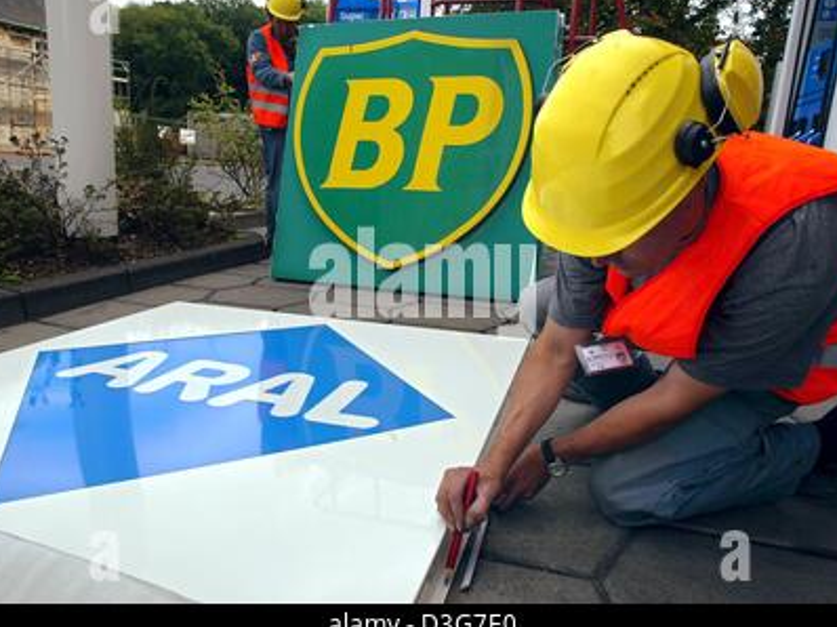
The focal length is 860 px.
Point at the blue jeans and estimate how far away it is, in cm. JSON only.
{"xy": [692, 447], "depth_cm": 144.3}
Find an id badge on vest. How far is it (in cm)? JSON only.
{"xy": [604, 356], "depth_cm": 145.5}
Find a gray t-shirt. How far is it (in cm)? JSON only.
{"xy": [751, 297], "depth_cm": 126.4}
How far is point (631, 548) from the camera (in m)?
1.42
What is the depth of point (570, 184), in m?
1.18
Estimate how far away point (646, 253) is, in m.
1.24
